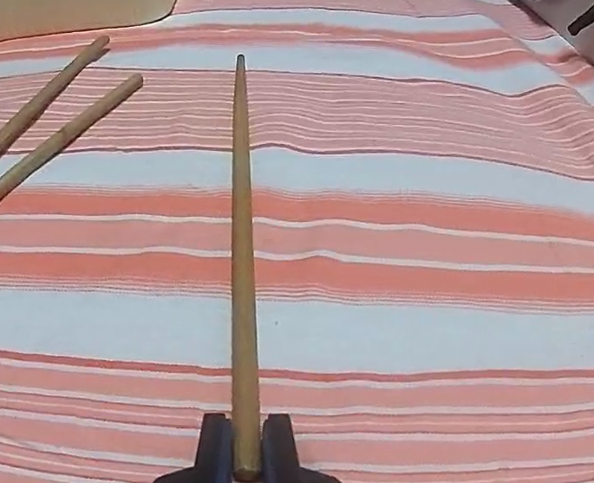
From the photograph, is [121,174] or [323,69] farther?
[323,69]

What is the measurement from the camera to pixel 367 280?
169 mm

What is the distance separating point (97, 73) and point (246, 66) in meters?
0.084

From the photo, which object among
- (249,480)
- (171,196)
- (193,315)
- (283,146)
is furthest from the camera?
(283,146)

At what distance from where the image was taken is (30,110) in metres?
0.235

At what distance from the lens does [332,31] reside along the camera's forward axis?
33.3 centimetres

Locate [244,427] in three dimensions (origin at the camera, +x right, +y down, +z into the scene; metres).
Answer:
(-0.012, 0.046, 0.126)

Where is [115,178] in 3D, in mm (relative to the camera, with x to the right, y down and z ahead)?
(-71, -26, 202)

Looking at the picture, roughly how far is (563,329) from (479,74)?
0.626ft

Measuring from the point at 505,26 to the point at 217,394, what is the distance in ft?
1.208

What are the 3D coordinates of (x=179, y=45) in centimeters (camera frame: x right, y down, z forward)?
(-6.9, -12.1, 30.5)

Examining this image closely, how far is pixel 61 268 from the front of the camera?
6.44 inches

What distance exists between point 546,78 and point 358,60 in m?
0.121

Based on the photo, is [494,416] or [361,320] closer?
[494,416]

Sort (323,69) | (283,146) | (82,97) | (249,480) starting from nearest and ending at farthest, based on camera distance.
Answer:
(249,480), (283,146), (82,97), (323,69)

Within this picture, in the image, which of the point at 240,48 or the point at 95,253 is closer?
the point at 95,253

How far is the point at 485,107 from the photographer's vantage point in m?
0.266

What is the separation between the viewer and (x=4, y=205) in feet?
0.611

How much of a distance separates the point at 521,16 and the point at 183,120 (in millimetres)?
324

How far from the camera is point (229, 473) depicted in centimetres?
9.9

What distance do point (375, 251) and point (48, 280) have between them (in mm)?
109

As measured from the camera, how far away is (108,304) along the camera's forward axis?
0.505 ft

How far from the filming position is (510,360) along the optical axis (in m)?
0.147
